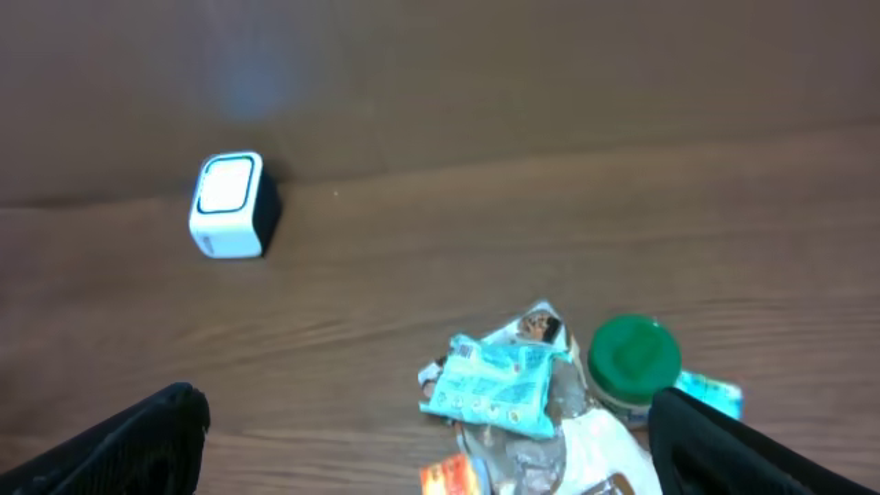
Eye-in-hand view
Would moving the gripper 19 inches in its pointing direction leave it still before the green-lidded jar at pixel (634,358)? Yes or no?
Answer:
No.
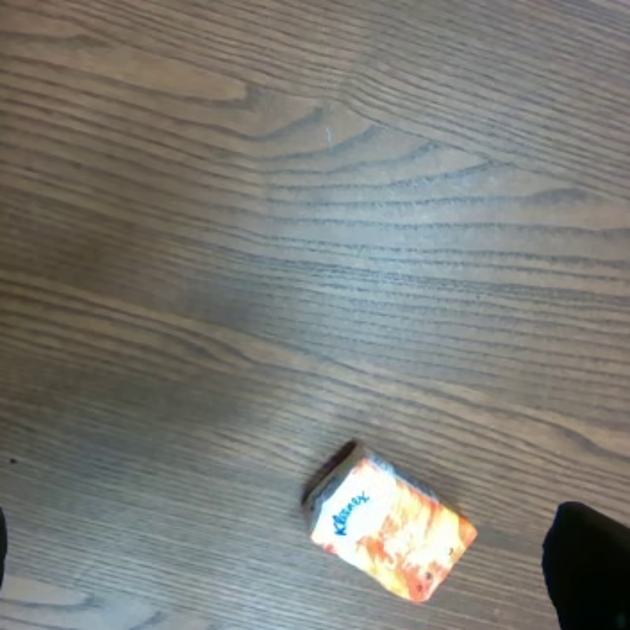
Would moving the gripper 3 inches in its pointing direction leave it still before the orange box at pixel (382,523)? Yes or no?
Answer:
Yes.
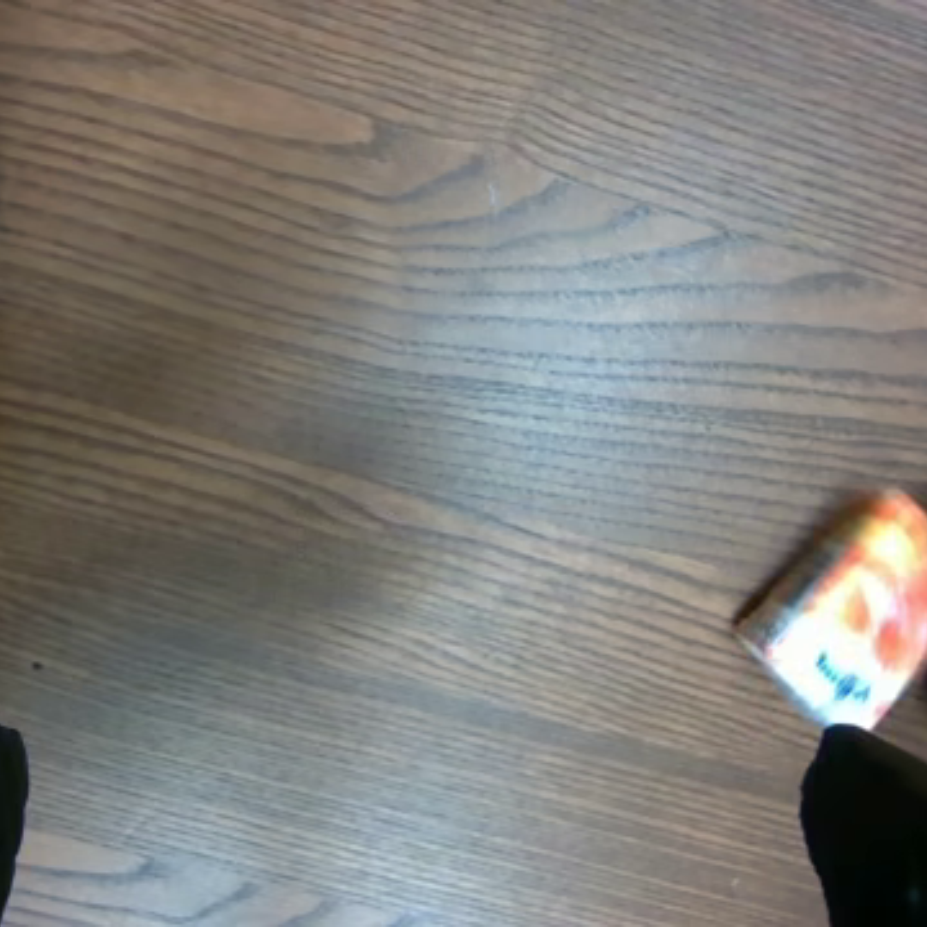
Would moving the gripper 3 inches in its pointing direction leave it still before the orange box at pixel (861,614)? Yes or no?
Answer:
Yes.
